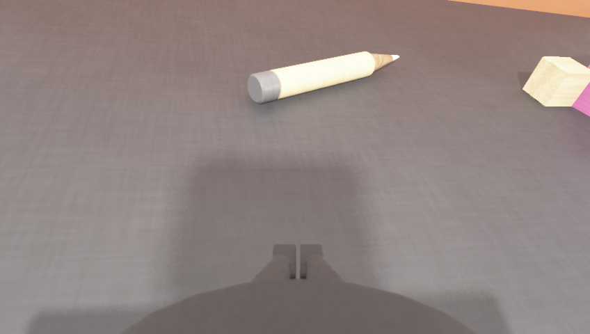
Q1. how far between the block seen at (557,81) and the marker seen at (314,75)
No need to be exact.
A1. 16 centimeters.

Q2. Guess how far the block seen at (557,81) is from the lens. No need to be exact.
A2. 24 centimeters.

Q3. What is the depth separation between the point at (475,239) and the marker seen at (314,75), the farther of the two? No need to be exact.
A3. 6 centimeters.

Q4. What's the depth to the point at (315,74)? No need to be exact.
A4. 21 centimeters.

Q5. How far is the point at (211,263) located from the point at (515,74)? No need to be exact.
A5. 28 centimeters.

